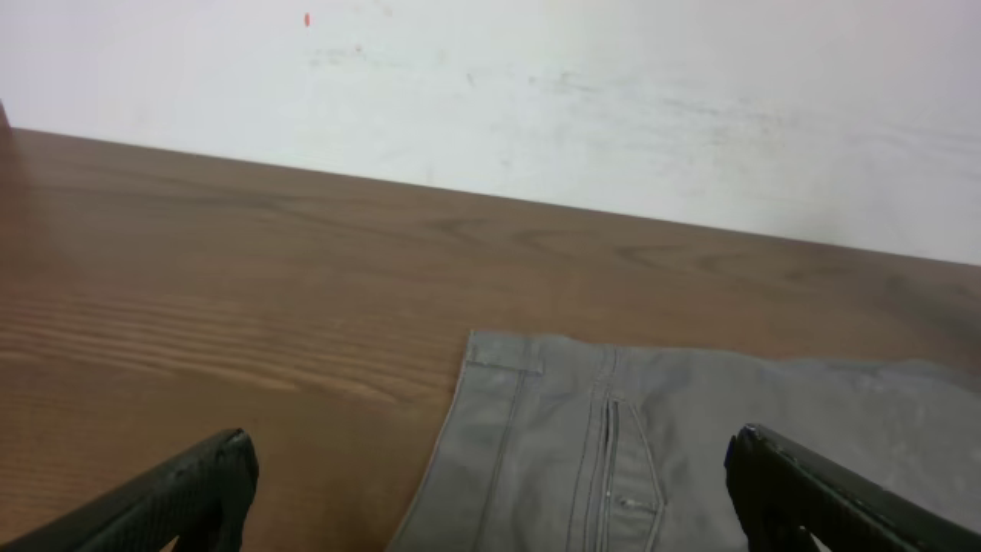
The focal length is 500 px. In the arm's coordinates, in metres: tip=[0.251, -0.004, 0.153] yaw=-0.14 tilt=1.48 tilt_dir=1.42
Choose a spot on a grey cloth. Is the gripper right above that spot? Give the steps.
Grey cloth: pixel (577, 468)
Going straight down, the gripper lands: below the picture
Error right in the picture: about 0.079 m
Error up in the picture: about 0.130 m
Picture right, in the arm's axes = (cos(yaw), sin(yaw)) = (cos(-0.14), sin(-0.14)) = (0.990, -0.140)
Picture up, in the arm's axes = (-sin(yaw), cos(yaw)) = (0.140, 0.990)
Move = error right * picture right + error up * picture up = 0.079 * (0.990, -0.140) + 0.130 * (0.140, 0.990) = (0.096, 0.118) m
Target = tip + move = (0.251, -0.004) + (0.096, 0.118) = (0.347, 0.114) m
Length of the move = sqrt(0.096^2 + 0.118^2) = 0.152 m
Lined up (within 0.02 m)? 0.152 >= 0.02, so no
